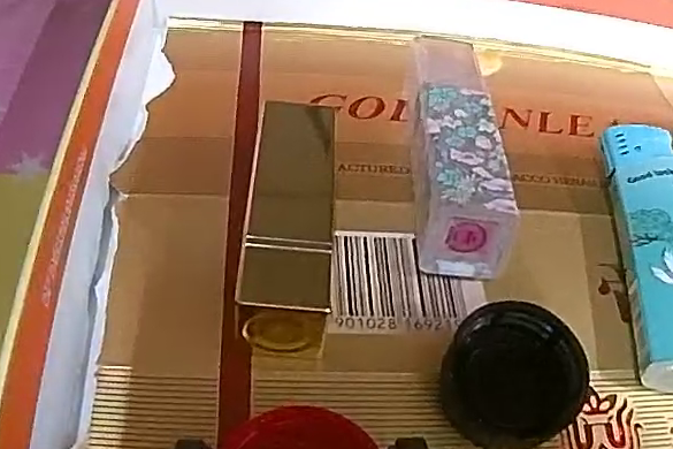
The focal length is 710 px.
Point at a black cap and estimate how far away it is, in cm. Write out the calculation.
Pixel: (514, 372)
Opposite edges: (457, 324), (564, 431)
Size in pixels = sqrt((564 - 457)**2 + (431 - 324)**2) = 151 px
Real size ~ 3.0 cm
Depth = focal length * real size / size in pixels = 710 * 3.0 / 151 = 14.1 cm
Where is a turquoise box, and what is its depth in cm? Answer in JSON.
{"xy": [664, 257], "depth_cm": 15.5}
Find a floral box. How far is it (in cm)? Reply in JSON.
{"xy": [463, 176], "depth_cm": 15.1}
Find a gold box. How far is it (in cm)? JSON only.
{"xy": [290, 205], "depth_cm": 14.7}
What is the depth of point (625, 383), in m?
0.15
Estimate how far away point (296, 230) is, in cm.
14.2
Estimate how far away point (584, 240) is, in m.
0.17
